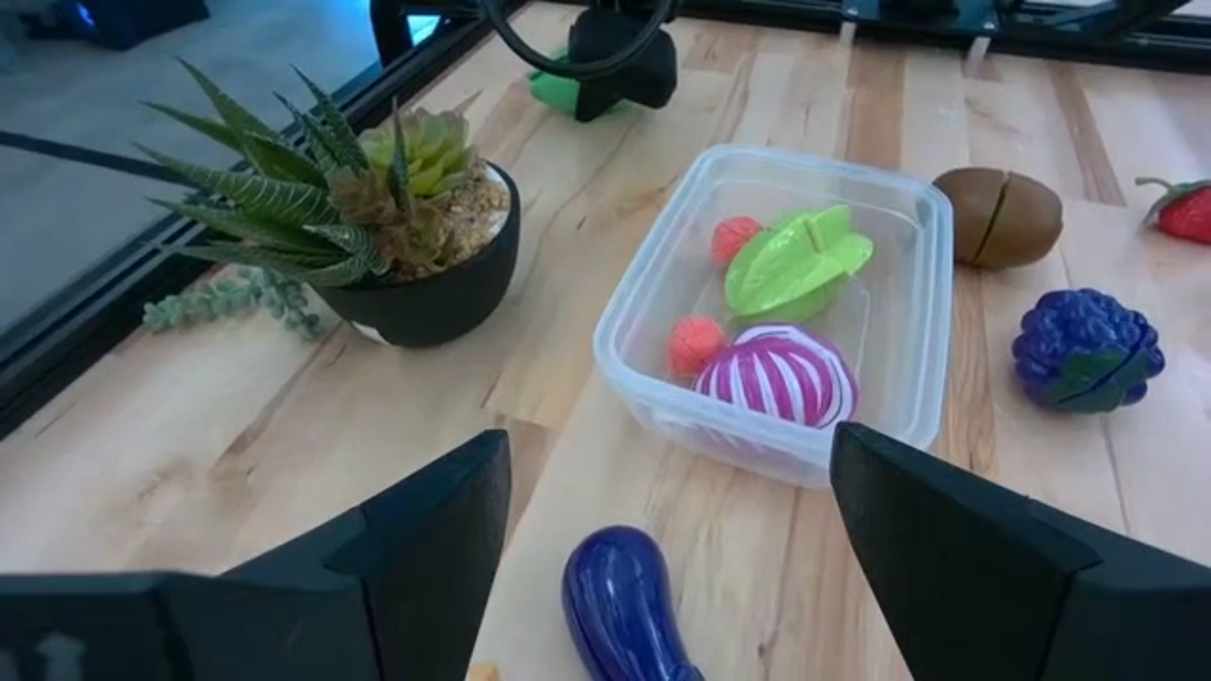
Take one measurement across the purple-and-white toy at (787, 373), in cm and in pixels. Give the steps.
True span ≈ 5.5 cm
Opposite edges: (720, 351), (857, 396)
Span in the image = √((857 − 720)² + (396 − 351)²) = 144 px
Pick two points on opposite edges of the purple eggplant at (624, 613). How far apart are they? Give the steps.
True span ≈ 3.2 cm
Opposite edges: (572, 631), (670, 598)
Span in the image = √((670 − 572)² + (631 − 598)²) = 103 px
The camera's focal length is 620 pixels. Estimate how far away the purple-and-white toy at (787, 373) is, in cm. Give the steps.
Depth = focal length × true span / span in the image = 620 × 5.5 / 144 = 23.7 cm
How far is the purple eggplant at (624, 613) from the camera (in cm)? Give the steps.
Depth = focal length × true span / span in the image = 620 × 3.2 / 103 = 19.3 cm
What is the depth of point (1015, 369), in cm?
28.4
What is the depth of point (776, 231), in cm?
28.6
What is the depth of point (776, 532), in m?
0.232
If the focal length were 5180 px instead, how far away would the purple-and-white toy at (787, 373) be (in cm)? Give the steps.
Depth = focal length × true span / span in the image = 5180 × 5.5 / 144 = 197.8 cm
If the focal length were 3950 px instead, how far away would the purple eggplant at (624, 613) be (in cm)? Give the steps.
Depth = focal length × true span / span in the image = 3950 × 3.2 / 103 = 122.7 cm
